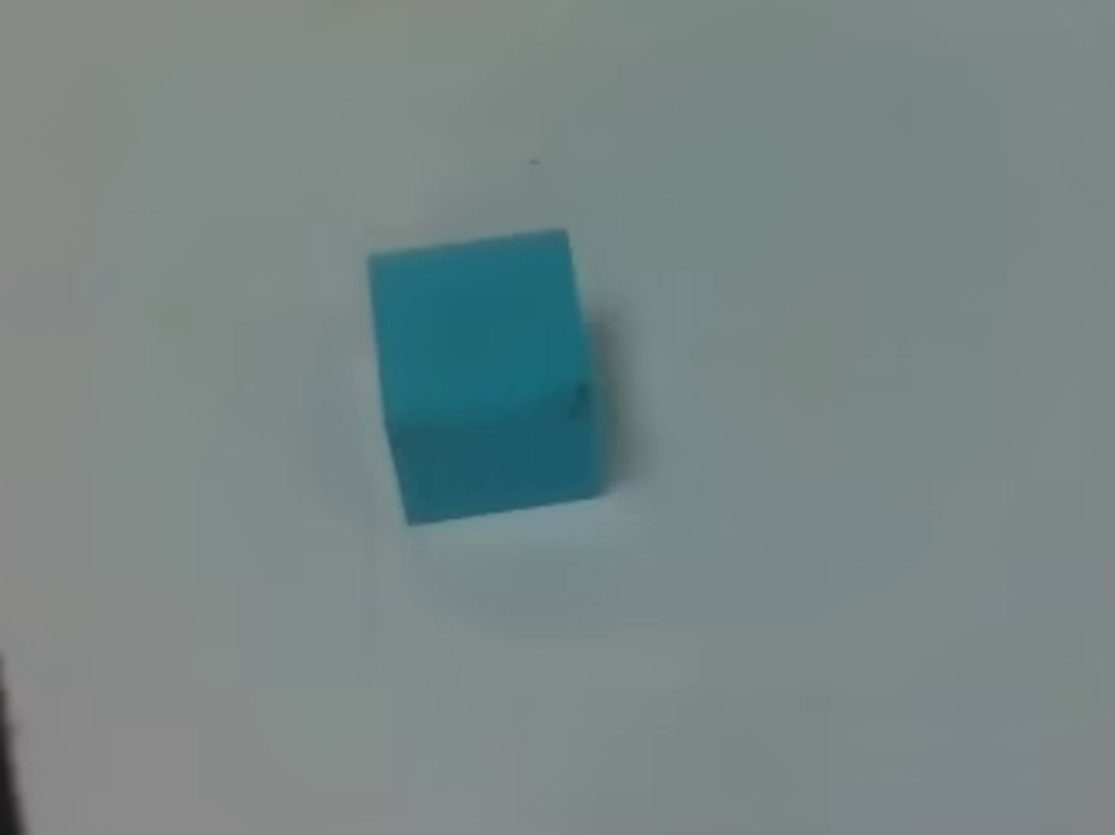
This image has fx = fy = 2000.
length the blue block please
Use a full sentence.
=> The actual length of the blue block is close to 5.4 centimeters.
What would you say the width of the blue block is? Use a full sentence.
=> The blue block measures 3.8 centimeters across.
